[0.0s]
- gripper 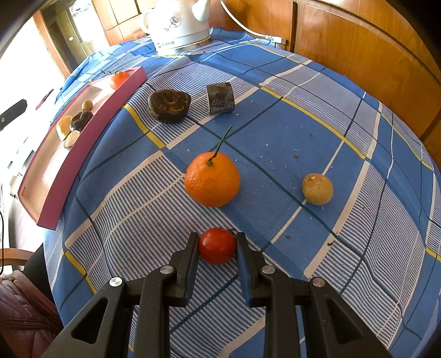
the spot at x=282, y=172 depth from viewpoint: 0.145 m.
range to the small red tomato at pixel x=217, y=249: 0.105 m.
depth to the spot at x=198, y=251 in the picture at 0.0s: 0.108 m.
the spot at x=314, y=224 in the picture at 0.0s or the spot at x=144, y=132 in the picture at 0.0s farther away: The spot at x=144, y=132 in the picture at 0.0s.
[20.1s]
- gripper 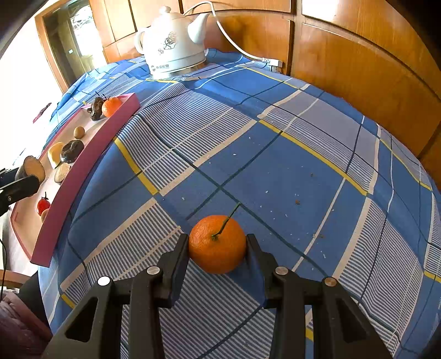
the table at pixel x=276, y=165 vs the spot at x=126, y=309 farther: The table at pixel x=276, y=165.
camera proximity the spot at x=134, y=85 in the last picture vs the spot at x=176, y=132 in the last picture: The spot at x=176, y=132 in the last picture.
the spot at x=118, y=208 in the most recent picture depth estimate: 0.149 m.
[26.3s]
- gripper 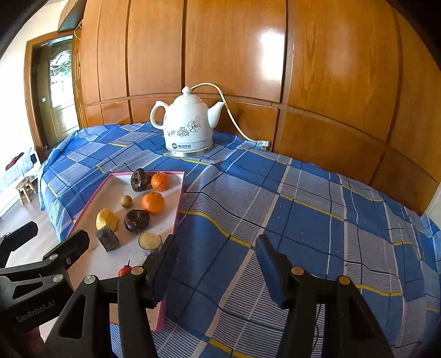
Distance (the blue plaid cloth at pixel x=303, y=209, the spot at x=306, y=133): 0.285 m.
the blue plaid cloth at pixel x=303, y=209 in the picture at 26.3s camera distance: 0.321 m.
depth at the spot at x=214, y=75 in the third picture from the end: 0.216 m.
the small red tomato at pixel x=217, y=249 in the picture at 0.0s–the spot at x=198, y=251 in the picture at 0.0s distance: 0.014 m.
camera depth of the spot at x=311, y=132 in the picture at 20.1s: 0.189 m.
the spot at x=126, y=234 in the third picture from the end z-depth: 0.126 m.
